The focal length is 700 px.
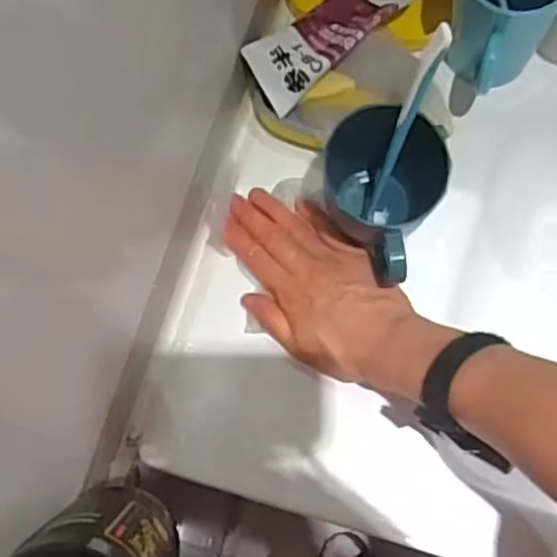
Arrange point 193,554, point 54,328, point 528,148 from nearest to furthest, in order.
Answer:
point 54,328, point 528,148, point 193,554

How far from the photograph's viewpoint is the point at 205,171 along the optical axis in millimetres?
544

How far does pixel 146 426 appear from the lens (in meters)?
0.540

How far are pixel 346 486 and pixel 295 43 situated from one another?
340 mm

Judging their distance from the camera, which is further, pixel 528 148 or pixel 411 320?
pixel 528 148

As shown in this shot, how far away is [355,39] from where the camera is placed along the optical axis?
55.4cm

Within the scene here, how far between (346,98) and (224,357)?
0.228 meters

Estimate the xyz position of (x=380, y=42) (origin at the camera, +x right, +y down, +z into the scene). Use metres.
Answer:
(0.083, -0.189, 0.572)

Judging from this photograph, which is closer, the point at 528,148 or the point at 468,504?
the point at 468,504

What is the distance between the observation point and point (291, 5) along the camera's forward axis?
23.66 inches

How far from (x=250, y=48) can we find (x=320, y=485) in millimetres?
331

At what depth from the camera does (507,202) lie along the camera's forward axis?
0.633m

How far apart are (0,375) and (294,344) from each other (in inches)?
8.36

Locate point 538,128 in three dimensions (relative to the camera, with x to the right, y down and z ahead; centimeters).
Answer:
(23.0, -13.2, 61.4)

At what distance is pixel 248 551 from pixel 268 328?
873mm

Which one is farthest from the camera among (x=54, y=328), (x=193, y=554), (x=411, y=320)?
(x=193, y=554)

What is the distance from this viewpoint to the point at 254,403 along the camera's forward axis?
544 millimetres

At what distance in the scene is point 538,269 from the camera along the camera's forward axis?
0.680 meters

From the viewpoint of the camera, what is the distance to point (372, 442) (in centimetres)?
53.1

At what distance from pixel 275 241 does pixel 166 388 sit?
5.55 inches

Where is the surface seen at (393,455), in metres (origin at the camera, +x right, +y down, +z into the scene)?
(0.088, 0.136, 0.529)

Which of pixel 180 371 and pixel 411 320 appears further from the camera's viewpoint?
pixel 180 371

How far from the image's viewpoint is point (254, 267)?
558 mm
